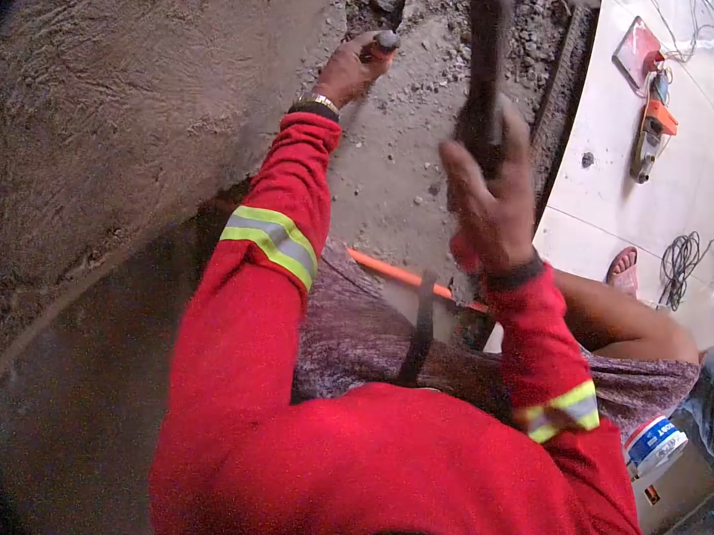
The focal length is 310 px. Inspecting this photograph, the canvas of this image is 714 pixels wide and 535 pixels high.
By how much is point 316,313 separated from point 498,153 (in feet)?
0.947

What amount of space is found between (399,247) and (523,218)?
17.08 inches

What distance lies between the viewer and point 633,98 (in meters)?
0.433

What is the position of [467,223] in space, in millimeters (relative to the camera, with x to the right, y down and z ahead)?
(89, -36, 240)

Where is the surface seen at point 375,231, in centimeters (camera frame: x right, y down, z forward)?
(3.8, -7.6, 64.6)

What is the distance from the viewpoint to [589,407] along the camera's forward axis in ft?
0.738

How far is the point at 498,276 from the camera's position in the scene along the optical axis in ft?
0.822

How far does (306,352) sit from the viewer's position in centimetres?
41.4

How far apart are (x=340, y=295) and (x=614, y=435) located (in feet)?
1.204

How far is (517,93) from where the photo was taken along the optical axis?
51.8 centimetres

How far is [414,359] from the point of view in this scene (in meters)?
0.384

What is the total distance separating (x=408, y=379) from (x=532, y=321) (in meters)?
0.195

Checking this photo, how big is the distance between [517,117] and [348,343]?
0.325 m

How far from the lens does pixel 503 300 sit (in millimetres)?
254

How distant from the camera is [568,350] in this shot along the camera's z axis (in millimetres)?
247

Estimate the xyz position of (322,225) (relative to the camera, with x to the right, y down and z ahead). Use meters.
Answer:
(-0.043, -0.051, 0.378)

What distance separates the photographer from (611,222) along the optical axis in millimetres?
559
